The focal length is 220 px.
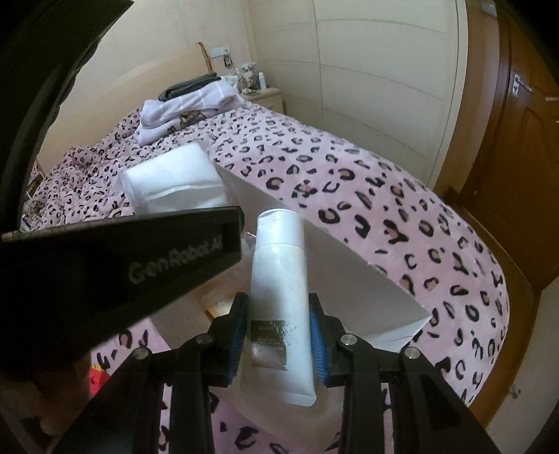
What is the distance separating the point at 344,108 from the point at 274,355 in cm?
127.5

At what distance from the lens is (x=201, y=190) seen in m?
0.114

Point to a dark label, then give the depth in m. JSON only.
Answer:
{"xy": [268, 344], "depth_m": 0.091}

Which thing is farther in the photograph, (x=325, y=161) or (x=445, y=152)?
(x=445, y=152)

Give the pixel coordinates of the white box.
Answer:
(349, 279)

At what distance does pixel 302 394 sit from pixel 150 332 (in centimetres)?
27.6

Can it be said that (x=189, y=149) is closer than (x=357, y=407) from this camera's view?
No

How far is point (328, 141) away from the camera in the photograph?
1.636 ft

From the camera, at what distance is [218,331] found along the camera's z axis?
0.081m

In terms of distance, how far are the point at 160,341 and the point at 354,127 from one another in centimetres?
125.9

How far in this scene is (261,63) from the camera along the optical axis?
1348 mm

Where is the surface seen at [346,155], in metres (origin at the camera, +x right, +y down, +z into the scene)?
(0.159, -0.193, 0.437)

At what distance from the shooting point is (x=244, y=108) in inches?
31.40

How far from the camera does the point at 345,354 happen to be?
0.227 ft

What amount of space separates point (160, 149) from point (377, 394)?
0.891 m

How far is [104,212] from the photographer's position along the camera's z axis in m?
0.473

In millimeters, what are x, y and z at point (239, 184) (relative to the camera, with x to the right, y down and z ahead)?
(-28, -43, 158)

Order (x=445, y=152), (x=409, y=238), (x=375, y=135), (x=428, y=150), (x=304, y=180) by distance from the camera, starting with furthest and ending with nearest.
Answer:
(x=375, y=135) → (x=428, y=150) → (x=445, y=152) → (x=304, y=180) → (x=409, y=238)

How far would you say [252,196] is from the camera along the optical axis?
0.510 ft
